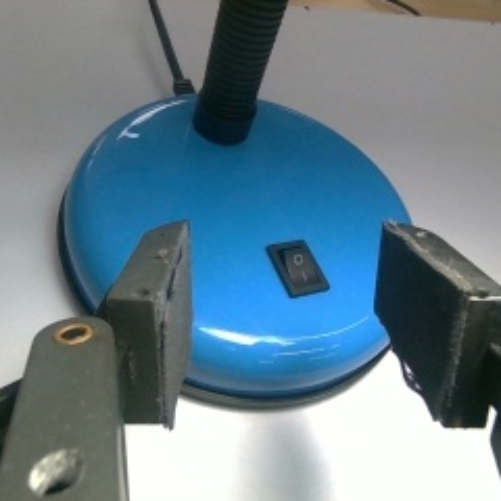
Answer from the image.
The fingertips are 0.05 m off the table.
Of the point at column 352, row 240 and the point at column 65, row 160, the point at column 65, row 160 is lower.
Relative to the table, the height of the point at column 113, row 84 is 0.00 m.
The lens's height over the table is 0.14 m.
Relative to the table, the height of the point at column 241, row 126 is 0.03 m.
